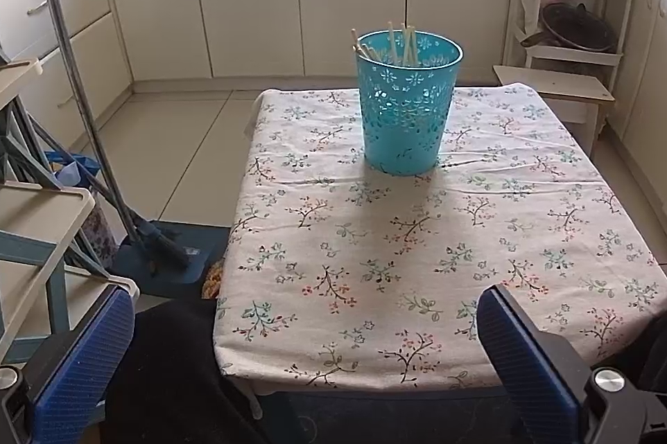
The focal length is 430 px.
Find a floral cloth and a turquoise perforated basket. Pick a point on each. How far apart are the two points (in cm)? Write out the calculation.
Floral cloth: pixel (438, 260), depth ≈ 43.6 cm
Turquoise perforated basket: pixel (407, 104), depth ≈ 48.3 cm
Gap across the image ≈ 17.5 cm
Depth gap = 48.3 - 43.6 = 4.7 cm
Total distance = sqrt(gap across the image^2 + depth gap^2) = sqrt(17.5^2 + 4.7^2) = 18.1 cm
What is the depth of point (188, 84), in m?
1.711
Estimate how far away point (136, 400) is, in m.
0.294
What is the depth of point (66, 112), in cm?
130.8
